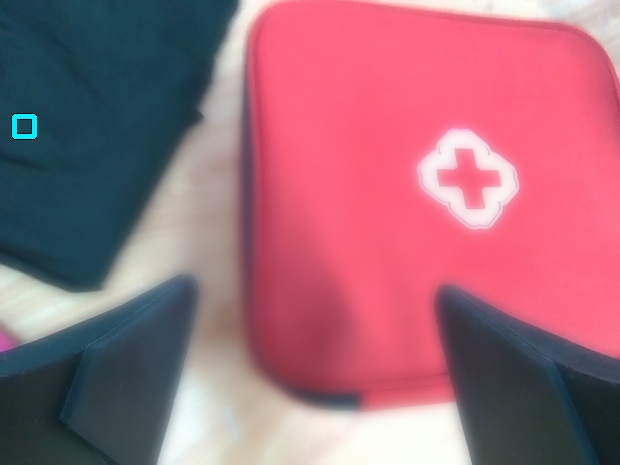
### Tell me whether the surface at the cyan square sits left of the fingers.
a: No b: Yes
b

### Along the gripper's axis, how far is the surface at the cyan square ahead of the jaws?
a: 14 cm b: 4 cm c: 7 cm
a

